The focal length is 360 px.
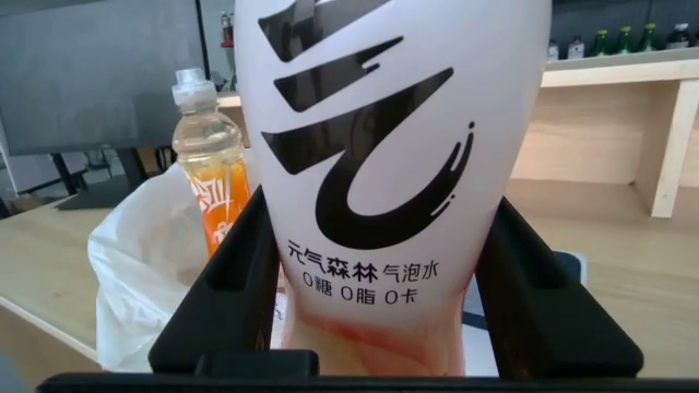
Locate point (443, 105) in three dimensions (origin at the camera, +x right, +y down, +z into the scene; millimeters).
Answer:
(17, -17, 64)

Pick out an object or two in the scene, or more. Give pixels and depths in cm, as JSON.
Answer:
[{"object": "white bottle", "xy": [381, 164], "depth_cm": 6.9}]

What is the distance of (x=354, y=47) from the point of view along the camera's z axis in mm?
59

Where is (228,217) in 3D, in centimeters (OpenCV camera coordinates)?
(-12.2, 2.1, 36.5)

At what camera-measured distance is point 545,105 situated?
0.52m

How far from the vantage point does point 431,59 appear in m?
0.06

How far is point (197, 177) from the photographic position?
34.4 centimetres

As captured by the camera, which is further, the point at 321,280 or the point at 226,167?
the point at 226,167

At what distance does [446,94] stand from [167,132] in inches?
29.99

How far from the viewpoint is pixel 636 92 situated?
0.46m

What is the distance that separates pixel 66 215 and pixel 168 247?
481 mm

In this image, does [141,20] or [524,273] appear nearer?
[524,273]

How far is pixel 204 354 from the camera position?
2.48 inches

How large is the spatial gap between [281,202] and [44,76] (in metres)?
0.96

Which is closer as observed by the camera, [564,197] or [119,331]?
[119,331]

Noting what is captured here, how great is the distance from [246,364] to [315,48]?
56mm

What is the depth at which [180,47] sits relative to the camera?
0.67 m

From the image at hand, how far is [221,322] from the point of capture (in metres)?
0.07
